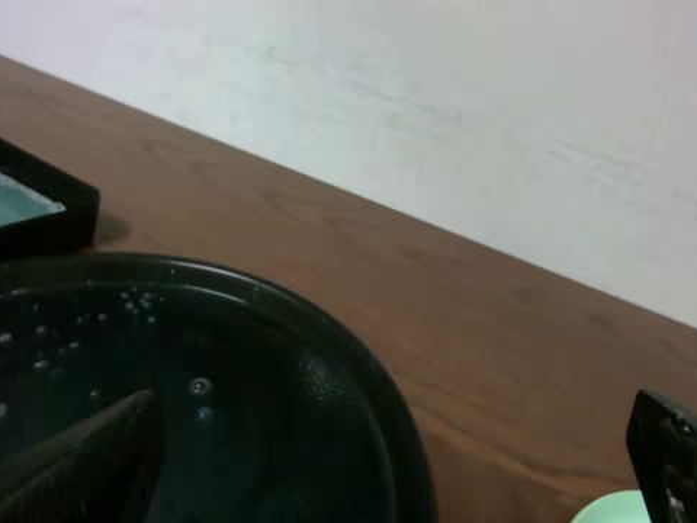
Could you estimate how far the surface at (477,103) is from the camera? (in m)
About 0.559m
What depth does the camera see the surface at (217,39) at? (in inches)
About 26.6in
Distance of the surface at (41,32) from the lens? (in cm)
About 81.2cm
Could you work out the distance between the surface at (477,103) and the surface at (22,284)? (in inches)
About 19.1in
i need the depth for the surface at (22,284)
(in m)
About 0.359m
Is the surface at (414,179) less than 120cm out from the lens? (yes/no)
Yes
